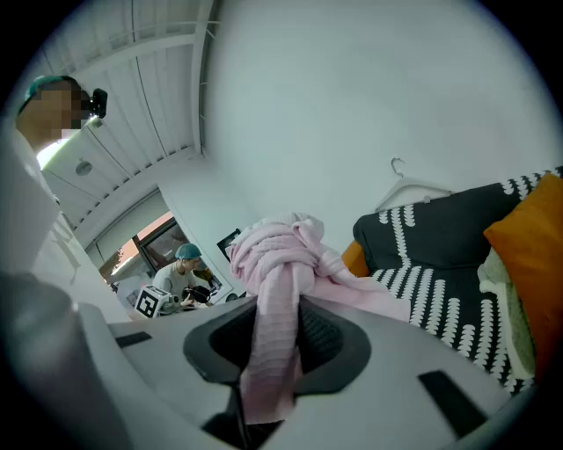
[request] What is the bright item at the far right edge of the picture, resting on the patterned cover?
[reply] An orange cushion
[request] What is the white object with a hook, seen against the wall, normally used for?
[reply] It is normally used for hanging up clothes.
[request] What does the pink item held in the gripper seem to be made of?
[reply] It seems to be made of soft woven fabric.
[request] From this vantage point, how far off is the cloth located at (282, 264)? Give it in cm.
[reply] 11
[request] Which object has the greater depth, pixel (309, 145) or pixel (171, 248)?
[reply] pixel (171, 248)
